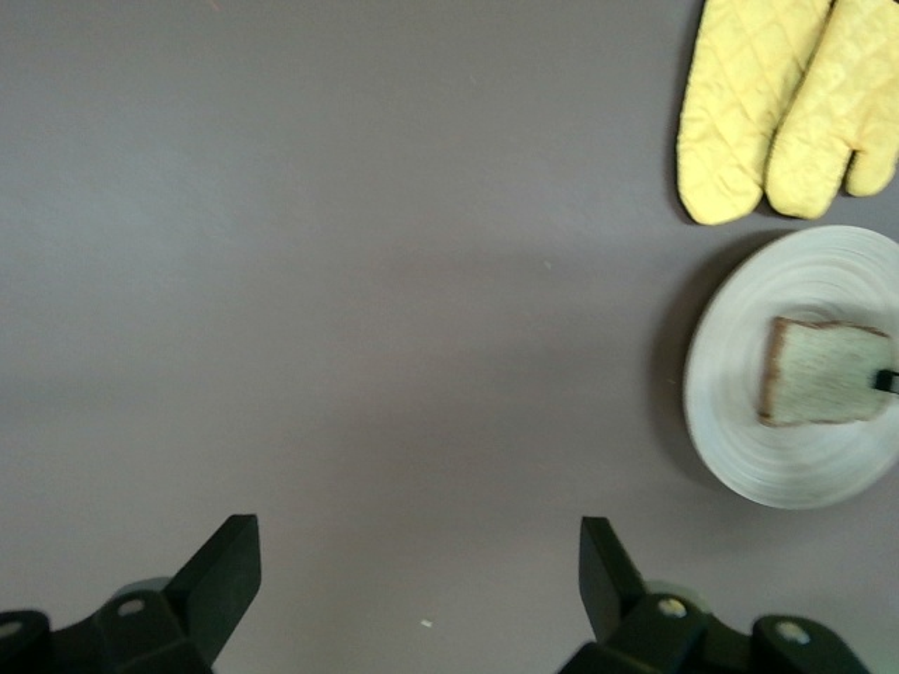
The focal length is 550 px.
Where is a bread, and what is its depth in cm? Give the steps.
Location: (822, 372)
Opposite edges: (826, 423), (834, 321)
Apparent span = √((834 − 826)² + (423 − 321)²) = 102 px
Real span ≈ 11.0 cm
Depth = focal length × real span / apparent span = 550 × 11.0 / 102 = 59.3 cm
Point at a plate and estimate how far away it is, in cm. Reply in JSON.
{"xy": [743, 421], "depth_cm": 57.5}
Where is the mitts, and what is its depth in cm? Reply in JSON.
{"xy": [780, 106], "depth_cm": 52.3}
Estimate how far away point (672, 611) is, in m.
0.10
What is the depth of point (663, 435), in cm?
58.5
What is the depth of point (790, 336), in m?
0.54
